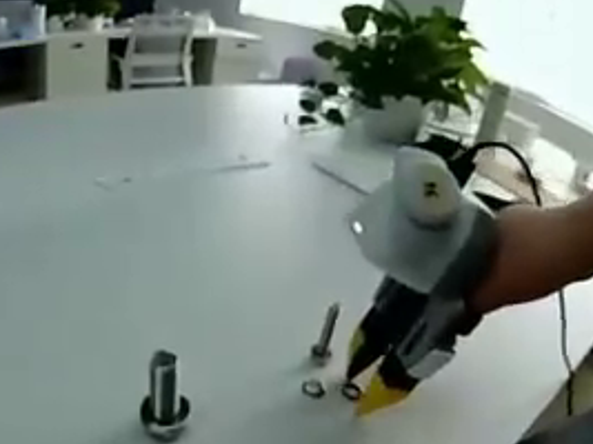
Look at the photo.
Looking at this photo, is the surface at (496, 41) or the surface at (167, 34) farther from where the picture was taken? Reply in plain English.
The surface at (167, 34).
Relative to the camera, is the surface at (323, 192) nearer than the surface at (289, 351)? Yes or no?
no
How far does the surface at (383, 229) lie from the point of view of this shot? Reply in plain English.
It's 271 millimetres away.
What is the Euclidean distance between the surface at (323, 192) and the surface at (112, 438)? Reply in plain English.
The distance is about 532 millimetres.
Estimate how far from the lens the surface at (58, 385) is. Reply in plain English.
Looks like 313 millimetres.
